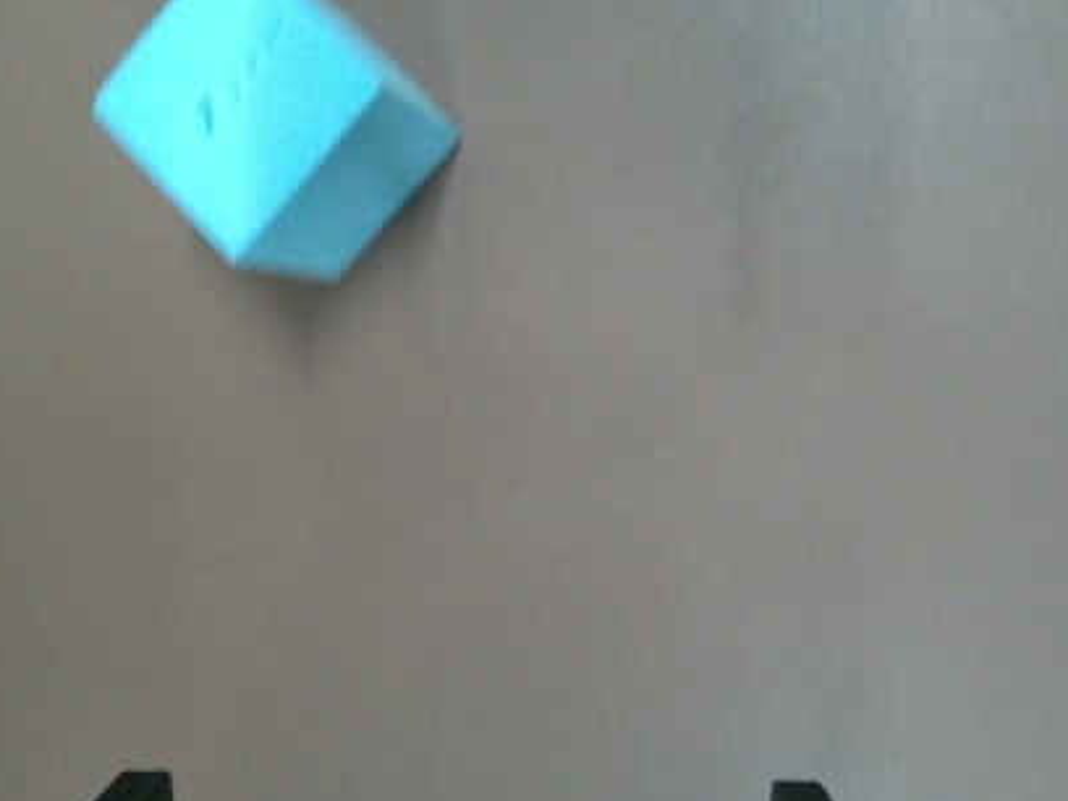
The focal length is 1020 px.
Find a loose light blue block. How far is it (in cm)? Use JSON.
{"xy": [270, 106], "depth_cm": 25.2}
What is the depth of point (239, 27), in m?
0.252
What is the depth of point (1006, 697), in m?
0.286
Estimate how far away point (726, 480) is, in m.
0.297
